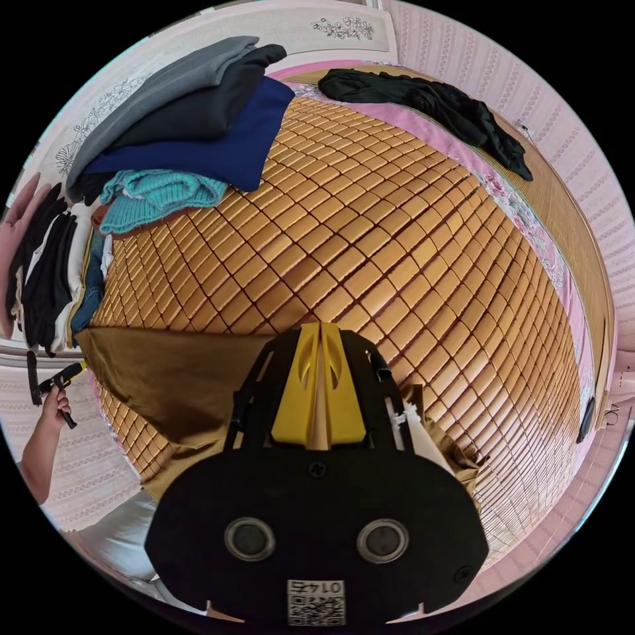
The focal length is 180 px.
- 3D distance between the surface at 222,170 and the surface at 184,258 (cm): 14
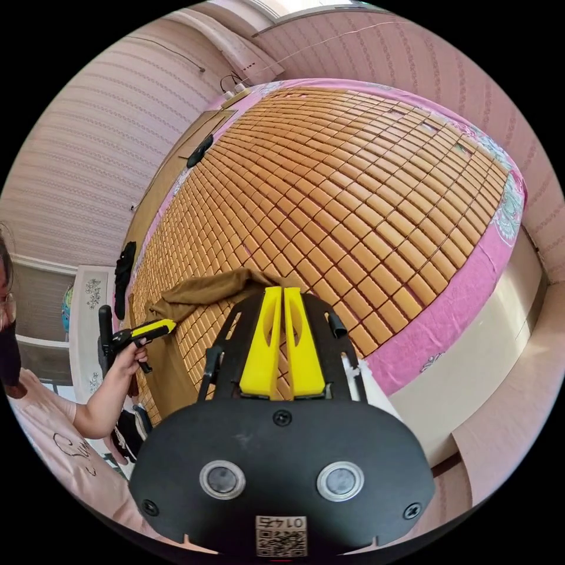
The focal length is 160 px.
- 3D distance between the surface at 358,177 and the surface at 161,305 (cm): 63
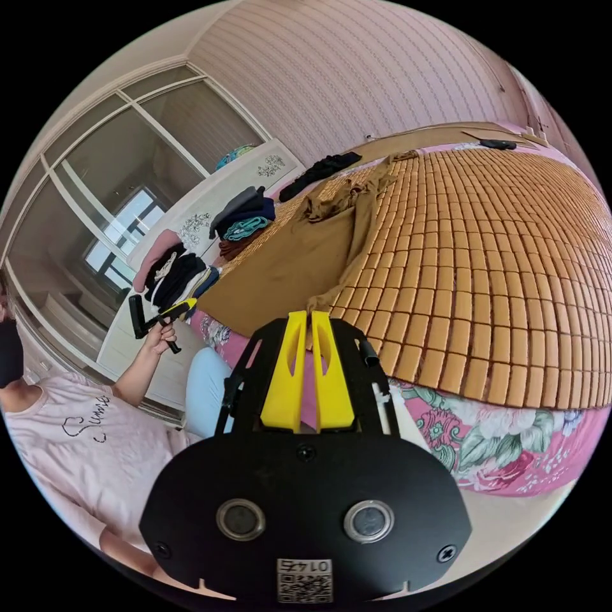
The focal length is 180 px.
- 3D distance between the surface at 449,271 and the surface at 181,263 (cm): 113
